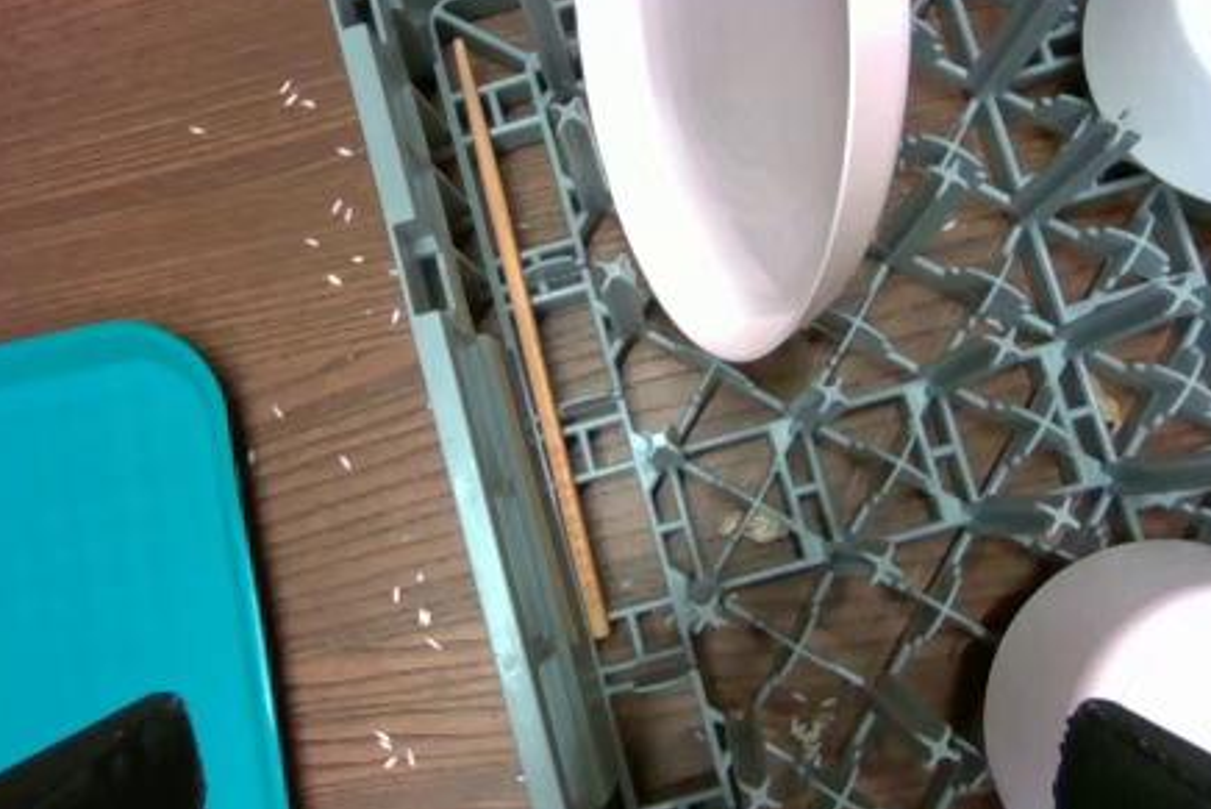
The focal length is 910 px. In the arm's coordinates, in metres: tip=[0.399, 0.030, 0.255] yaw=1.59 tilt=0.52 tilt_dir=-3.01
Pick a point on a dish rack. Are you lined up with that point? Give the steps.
Dish rack: at (1106, 365)
Spot straight below the gripper: (669, 571)
Gap right in the picture ≈ 0.161 m
Gap up in the picture ≈ 0.077 m
Picture right, in the arm's axes = (cos(yaw), sin(yaw)) = (cos(1.59), sin(1.59)) = (-0.019, 1.000)
Picture up, in the arm's axes = (-sin(yaw), cos(yaw)) = (-1.000, -0.019)
Move = gap right × picture right + gap up × picture up = 0.161 × (-0.019, 1.000) + 0.077 × (-1.000, -0.019) = (-0.080, 0.160) m
New position = tip + move = (0.399, 0.030) + (-0.080, 0.160) = (0.319, 0.190) m
Length of the move = √((-0.080)² + 0.160²) = 0.179 m
Lined up (within 0.02 m)? 0.179 ≥ 0.02, so no
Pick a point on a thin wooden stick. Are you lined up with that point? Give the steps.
Thin wooden stick: at (462, 62)
Spot straight below the gripper: (669, 571)
Gap right in the picture ≈ -0.084 m
Gap up in the picture ≈ 0.200 m
Picture right, in the arm's axes = (cos(yaw), sin(yaw)) = (cos(1.59), sin(1.59)) = (-0.019, 1.000)
Picture up, in the arm's axes = (-sin(yaw), cos(yaw)) = (-1.000, -0.019)
Move = gap right × picture right + gap up × picture up = -0.084 × (-0.019, 1.000) + 0.200 × (-1.000, -0.019) = (-0.198, -0.088) m
New position = tip + move = (0.399, 0.030) + (-0.198, -0.088) = (0.201, -0.058) m
Length of the move = √((-0.198)² + (-0.088)²) = 0.217 m
Lined up (within 0.02 m)? 0.217 ≥ 0.02, so no
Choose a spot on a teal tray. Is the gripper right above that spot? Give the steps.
Teal tray: at (1, 582)
Spot straight below the gripper: (669, 571)
Gap right in the picture ≈ -0.279 m
Gap up in the picture ≈ -0.012 m
Picture right, in the arm's axes = (cos(yaw), sin(yaw)) = (cos(1.59), sin(1.59)) = (-0.019, 1.000)
Picture up, in the arm's axes = (-sin(yaw), cos(yaw)) = (-1.000, -0.019)
Move = gap right × picture right + gap up × picture up = -0.279 × (-0.019, 1.000) + (-0.012) × (-1.000, -0.019) = (0.017, -0.279) m
New position = tip + move = (0.399, 0.030) + (0.017, -0.279) = (0.416, -0.249) m
Length of the move = √(0.017² + (-0.279)²) = 0.280 m
Lined up (within 0.02 m)? 0.280 ≥ 0.02, so no
